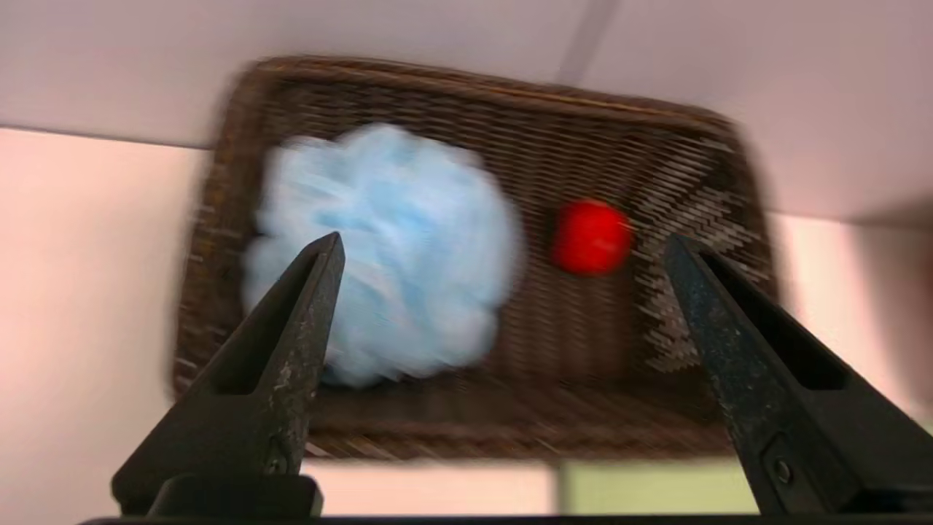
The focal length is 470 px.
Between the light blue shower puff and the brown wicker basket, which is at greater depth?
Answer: the brown wicker basket
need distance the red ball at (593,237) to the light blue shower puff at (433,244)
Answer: 133 millimeters
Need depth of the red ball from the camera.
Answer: 306 millimeters
